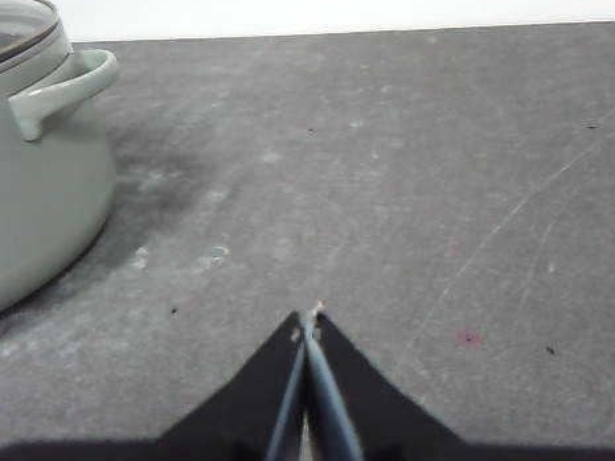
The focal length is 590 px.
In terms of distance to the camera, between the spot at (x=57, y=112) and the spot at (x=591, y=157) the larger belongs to the spot at (x=591, y=157).
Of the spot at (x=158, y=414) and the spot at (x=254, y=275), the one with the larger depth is the spot at (x=254, y=275).
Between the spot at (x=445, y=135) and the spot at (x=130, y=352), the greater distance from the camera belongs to the spot at (x=445, y=135).
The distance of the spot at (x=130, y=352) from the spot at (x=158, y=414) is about 4.7 cm.
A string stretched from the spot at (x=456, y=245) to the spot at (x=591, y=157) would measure 14.5 cm.
